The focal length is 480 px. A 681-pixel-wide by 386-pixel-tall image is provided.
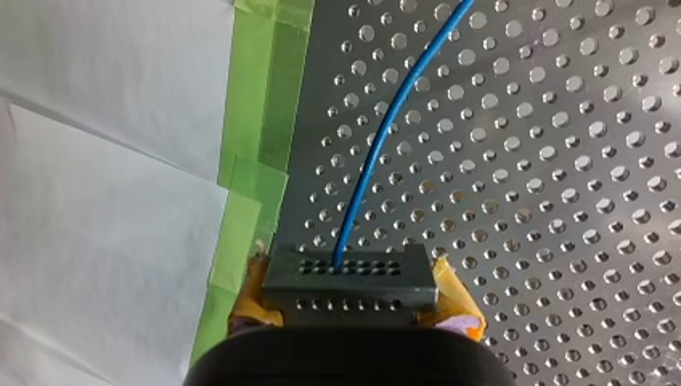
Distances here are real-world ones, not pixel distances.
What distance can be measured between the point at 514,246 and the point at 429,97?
108 millimetres

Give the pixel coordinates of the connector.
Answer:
(349,277)

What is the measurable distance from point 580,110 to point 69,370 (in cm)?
49.8

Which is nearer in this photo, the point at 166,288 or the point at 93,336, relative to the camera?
the point at 166,288

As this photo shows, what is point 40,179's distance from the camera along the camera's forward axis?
40.1cm

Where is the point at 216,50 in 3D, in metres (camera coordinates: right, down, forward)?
(-0.082, -0.101, 0.316)

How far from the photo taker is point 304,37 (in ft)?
0.974

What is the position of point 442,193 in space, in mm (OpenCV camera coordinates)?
(63, -8, 304)

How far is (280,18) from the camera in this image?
298mm

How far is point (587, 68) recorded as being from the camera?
0.261 metres

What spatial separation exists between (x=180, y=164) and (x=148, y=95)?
0.172 ft

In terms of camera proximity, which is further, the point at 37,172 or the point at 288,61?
the point at 37,172

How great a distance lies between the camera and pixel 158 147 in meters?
0.353

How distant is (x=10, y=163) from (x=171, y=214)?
6.10 inches

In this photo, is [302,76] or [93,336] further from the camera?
[93,336]

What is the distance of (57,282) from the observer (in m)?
0.445

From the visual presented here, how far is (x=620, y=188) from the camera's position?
275 mm

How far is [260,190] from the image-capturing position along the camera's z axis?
0.339 meters
